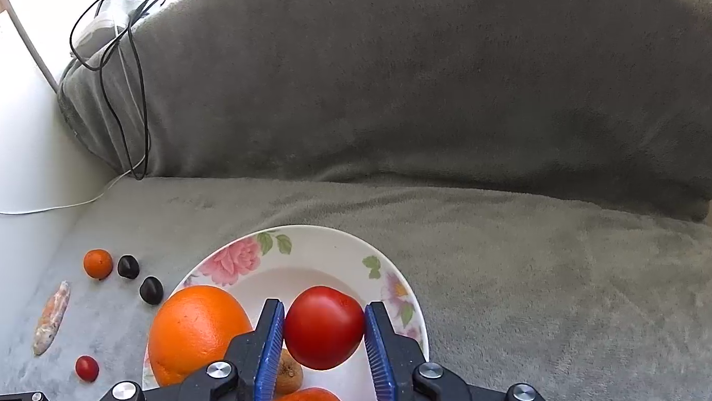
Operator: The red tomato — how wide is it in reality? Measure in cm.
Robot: about 3.0 cm
